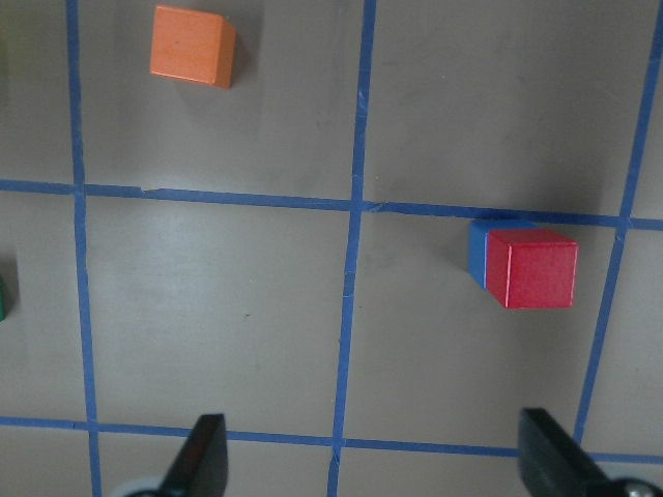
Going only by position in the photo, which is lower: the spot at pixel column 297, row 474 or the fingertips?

In the photo, the spot at pixel column 297, row 474 appears lower than the fingertips.

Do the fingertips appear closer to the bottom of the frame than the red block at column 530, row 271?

Yes.

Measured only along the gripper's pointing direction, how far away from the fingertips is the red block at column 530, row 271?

Looking down the gripper's axis, the fingertips are behind the red block at column 530, row 271 by 182 mm.

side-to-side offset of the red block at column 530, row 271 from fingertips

To line the gripper up with the red block at column 530, row 271, it needs to move 126 mm right.

